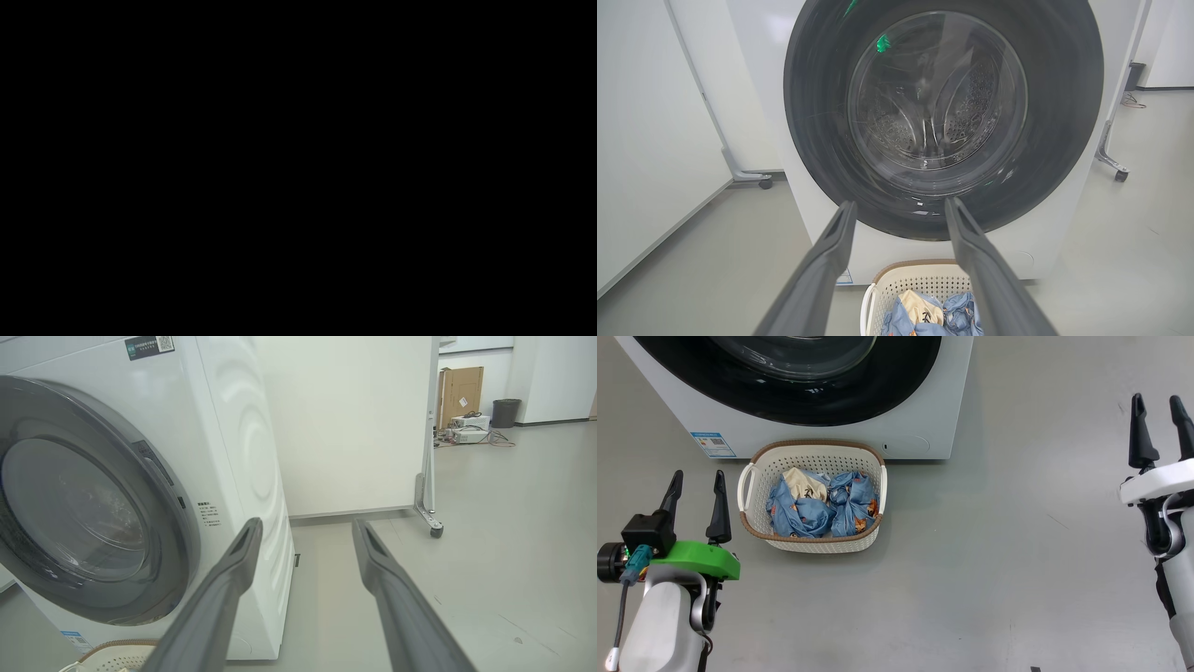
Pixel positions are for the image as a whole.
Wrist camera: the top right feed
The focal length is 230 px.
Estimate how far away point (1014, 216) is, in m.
0.388
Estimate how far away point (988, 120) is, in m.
0.391
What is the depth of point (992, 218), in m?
0.391
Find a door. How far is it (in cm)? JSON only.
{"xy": [1064, 93], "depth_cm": 31.4}
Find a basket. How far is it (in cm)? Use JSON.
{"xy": [919, 276], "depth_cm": 48.7}
